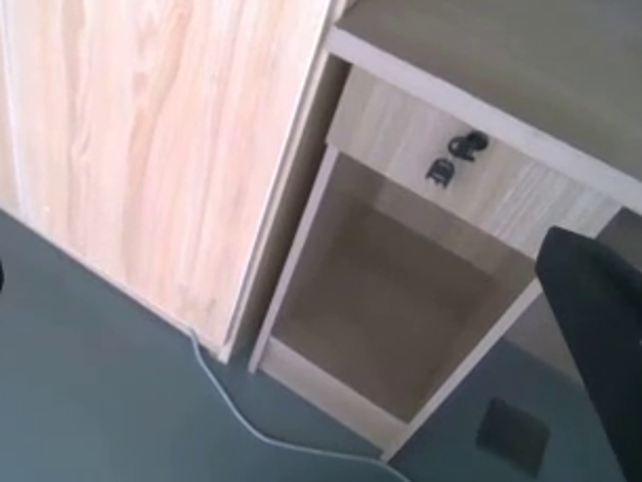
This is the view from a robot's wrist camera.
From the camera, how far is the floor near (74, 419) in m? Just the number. 1.041
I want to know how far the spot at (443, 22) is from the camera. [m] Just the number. 0.742
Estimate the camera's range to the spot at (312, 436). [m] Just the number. 1.139
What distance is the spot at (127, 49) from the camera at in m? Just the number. 0.808
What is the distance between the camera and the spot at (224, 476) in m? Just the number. 1.056
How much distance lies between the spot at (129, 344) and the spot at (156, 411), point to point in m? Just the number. 0.136
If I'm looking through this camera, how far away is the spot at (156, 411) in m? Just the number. 1.092
